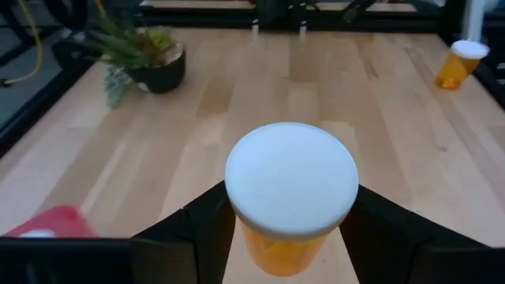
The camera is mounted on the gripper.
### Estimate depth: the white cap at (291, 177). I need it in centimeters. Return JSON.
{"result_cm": 8.4}

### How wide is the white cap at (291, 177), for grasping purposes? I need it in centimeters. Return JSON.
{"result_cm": 4.4}

